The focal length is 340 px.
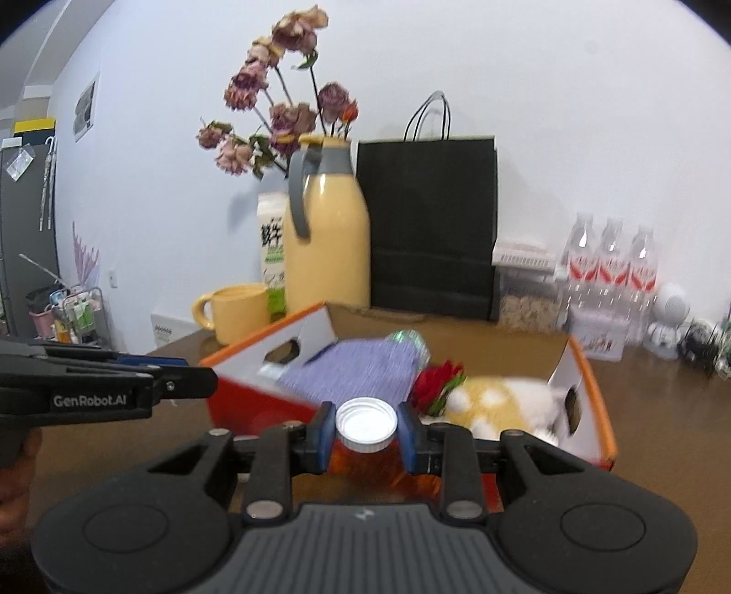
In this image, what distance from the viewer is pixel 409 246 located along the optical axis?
1.870ft

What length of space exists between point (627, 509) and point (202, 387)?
15.0 cm

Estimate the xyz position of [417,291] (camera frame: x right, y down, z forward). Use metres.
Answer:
(0.088, -0.066, 0.581)

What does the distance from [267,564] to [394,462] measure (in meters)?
0.184

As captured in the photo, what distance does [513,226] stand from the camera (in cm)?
58.0

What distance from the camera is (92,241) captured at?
1326mm

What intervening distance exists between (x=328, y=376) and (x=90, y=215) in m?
1.862

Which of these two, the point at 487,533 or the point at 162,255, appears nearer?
the point at 487,533

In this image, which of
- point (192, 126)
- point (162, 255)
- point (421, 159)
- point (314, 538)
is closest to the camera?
point (314, 538)

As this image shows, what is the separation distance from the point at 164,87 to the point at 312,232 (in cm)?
105.0

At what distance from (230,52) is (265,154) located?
1.636 ft

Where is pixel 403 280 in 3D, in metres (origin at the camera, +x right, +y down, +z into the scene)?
(0.064, -0.086, 0.589)

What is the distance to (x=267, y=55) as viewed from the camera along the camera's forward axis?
445 millimetres

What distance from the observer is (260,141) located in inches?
23.28

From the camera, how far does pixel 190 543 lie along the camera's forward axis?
0.041 metres

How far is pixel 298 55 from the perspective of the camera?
24.36 inches

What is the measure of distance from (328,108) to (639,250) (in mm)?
595

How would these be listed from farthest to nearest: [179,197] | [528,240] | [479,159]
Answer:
[179,197] > [528,240] > [479,159]

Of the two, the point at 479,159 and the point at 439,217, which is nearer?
the point at 479,159

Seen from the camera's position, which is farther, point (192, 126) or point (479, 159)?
point (192, 126)

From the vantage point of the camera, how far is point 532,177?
53.1 centimetres

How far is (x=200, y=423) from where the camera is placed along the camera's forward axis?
310 millimetres

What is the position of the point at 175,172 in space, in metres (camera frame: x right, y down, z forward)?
(-0.630, -0.518, 0.907)
